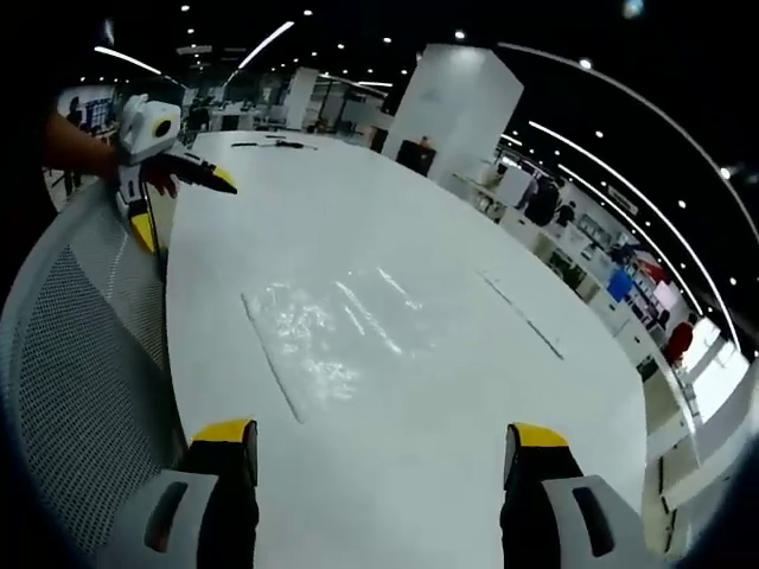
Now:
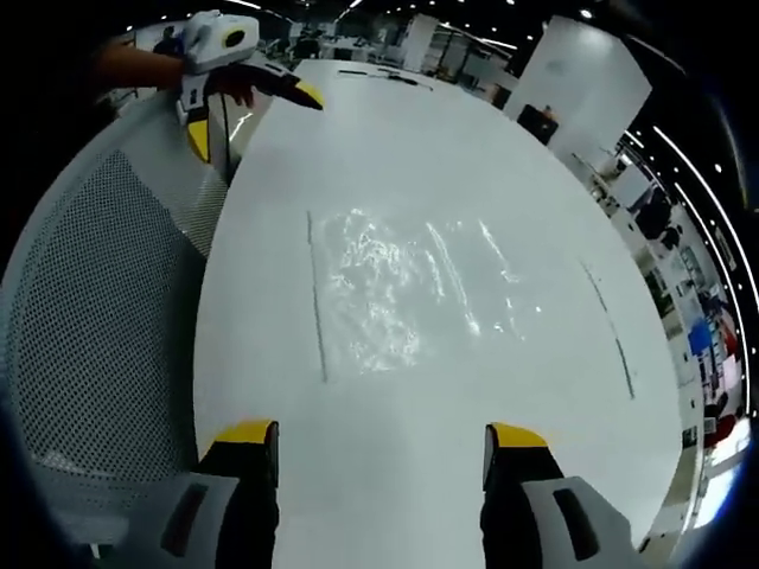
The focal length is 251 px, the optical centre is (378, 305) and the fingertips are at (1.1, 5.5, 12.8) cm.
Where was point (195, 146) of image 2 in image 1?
[140, 239]
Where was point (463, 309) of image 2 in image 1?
[384, 341]
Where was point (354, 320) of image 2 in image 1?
[305, 371]
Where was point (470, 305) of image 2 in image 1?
[389, 336]
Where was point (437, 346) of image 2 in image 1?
[374, 375]
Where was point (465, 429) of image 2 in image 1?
[420, 437]
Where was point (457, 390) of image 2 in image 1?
[402, 402]
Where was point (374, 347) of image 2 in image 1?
[327, 388]
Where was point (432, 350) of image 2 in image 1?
[371, 379]
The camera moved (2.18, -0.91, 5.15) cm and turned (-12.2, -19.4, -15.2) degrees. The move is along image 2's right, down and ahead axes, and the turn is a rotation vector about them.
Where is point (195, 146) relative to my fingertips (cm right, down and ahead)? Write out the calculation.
In image 1: (140, 239)
Lens distortion: too large to triangulate
Depth ~ 14.3 cm
Right of the camera ~ -16.2 cm
Down from the camera ~ -14.0 cm
Offset = (right, down, depth) - fingertips = (-16.2, -14.0, 14.3) - (1.1, 5.5, 12.8) = (-17.3, -19.5, 1.5) cm
Between the fingers? no
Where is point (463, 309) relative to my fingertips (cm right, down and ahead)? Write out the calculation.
In image 1: (384, 341)
Lens distortion: small
With the camera's turn undone = (384, 341) rotated by (12.2, 19.4, 15.2) degrees = (469, 300)
Shift in y = 300 - 309 = -9 px, too small to triangulate
Depth ~ 23.5 cm
Right of the camera ~ 8.2 cm
Down from the camera ~ 0.5 cm
Offset = (right, down, depth) - fingertips = (8.2, 0.5, 23.5) - (1.1, 5.5, 12.8) = (7.1, -5.0, 10.7) cm
Between the fingers? no
